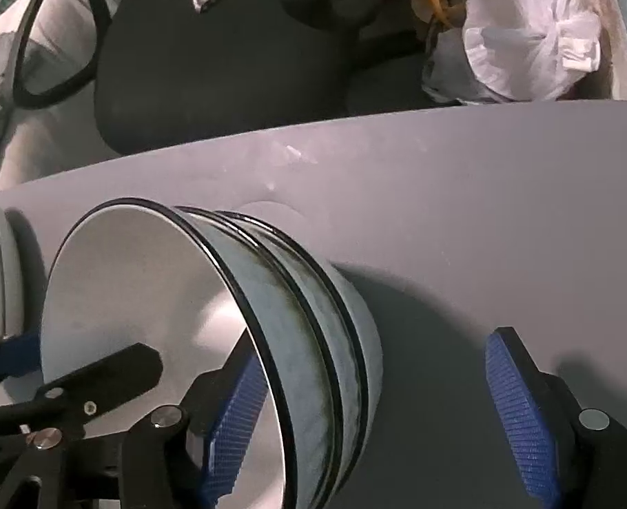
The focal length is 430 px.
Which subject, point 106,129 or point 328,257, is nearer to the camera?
point 328,257

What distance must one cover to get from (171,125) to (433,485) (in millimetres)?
526

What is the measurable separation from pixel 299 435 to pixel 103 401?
0.083m

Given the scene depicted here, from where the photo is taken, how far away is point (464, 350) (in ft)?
0.516

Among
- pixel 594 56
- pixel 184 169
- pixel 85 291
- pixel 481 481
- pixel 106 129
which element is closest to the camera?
pixel 85 291

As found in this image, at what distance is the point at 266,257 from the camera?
0.104 meters

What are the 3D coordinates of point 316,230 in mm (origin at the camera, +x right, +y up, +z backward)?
(1, 11, -187)

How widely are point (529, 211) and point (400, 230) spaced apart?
0.173 ft

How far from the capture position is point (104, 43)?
610 millimetres

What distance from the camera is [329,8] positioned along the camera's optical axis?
288mm

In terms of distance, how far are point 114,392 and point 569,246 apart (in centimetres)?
17.5

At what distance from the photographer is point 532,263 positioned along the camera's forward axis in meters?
0.147

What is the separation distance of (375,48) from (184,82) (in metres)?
0.390

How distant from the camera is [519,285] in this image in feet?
0.488

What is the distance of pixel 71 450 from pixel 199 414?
1.27 inches

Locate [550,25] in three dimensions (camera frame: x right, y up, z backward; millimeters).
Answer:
(280, 279, -402)

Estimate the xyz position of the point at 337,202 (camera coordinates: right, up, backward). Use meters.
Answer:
(0.010, 0.023, -0.183)

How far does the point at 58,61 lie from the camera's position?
34.06 inches

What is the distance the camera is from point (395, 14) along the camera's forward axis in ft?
2.352

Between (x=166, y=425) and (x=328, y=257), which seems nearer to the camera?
(x=166, y=425)

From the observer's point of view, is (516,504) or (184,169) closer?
(516,504)

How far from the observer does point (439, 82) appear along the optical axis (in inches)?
23.22

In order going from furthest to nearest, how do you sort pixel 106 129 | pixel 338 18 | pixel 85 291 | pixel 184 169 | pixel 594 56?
pixel 106 129
pixel 594 56
pixel 338 18
pixel 184 169
pixel 85 291
